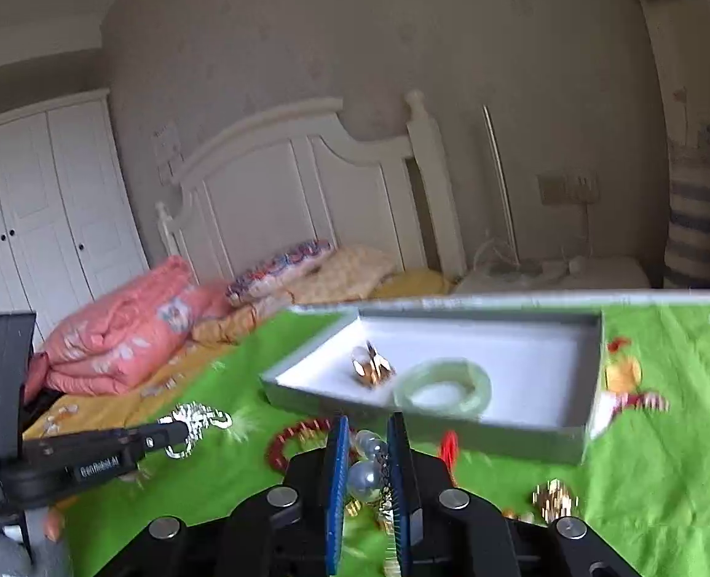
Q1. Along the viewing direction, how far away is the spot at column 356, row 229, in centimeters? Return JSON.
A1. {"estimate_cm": 128.8}

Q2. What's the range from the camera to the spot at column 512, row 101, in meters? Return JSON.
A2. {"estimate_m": 0.913}

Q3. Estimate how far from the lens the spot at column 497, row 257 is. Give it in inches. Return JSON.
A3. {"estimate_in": 40.9}

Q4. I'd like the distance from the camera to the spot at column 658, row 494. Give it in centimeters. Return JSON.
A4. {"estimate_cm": 13.7}

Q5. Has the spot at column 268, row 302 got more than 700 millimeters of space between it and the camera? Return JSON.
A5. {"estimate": true}

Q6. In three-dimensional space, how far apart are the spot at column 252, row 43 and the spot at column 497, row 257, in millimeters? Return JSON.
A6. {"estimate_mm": 1240}

